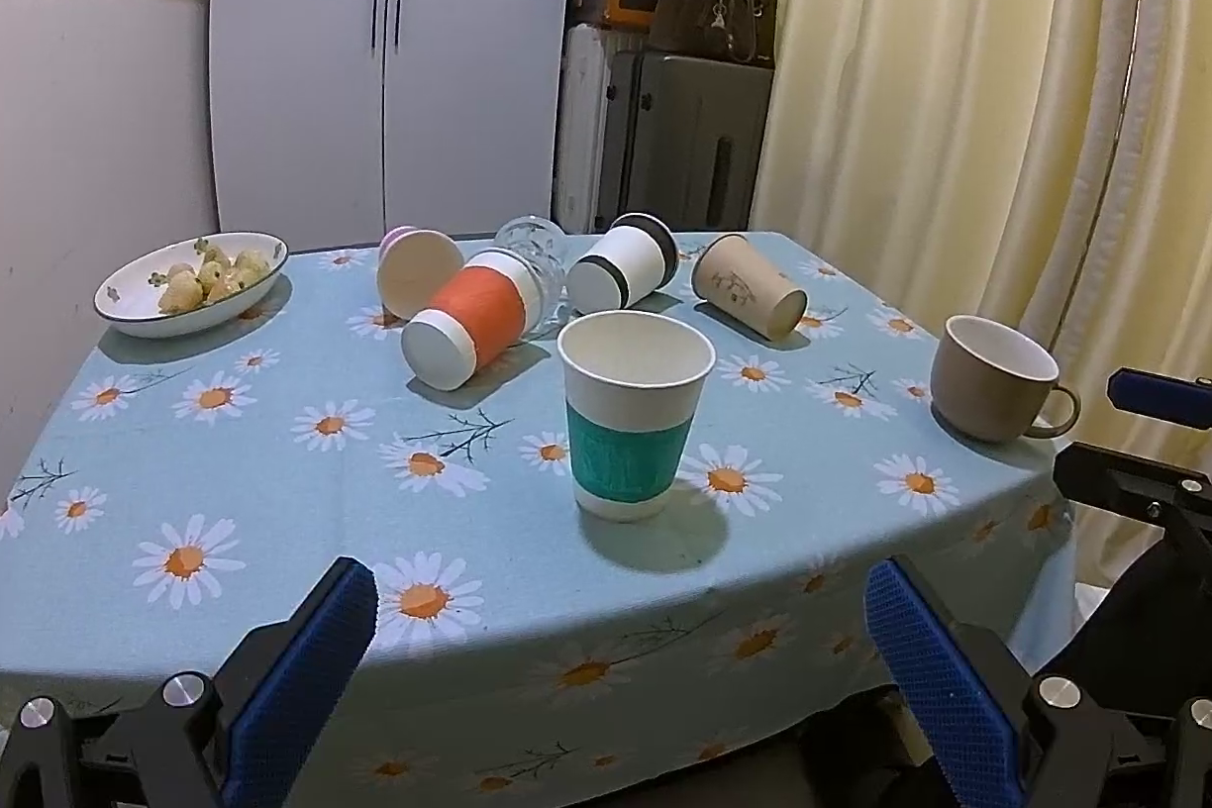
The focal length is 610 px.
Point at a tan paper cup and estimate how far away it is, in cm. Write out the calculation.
Position in the image: (749, 285)
Edge pixels: (701, 252), (797, 324)
Apparent size = sqrt((797 - 701)^2 + (324 - 252)^2) = 120 px
True size ≈ 10.4 cm
Depth = focal length * true size / apparent size = 610 * 10.4 / 120 = 52.9 cm
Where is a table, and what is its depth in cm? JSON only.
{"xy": [247, 485], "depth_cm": 29.8}
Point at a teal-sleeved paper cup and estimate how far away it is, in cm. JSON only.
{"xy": [635, 416], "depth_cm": 27.2}
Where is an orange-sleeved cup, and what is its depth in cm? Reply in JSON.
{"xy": [474, 322], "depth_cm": 38.6}
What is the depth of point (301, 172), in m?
1.449
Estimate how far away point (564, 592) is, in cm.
27.2
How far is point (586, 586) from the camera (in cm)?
27.7
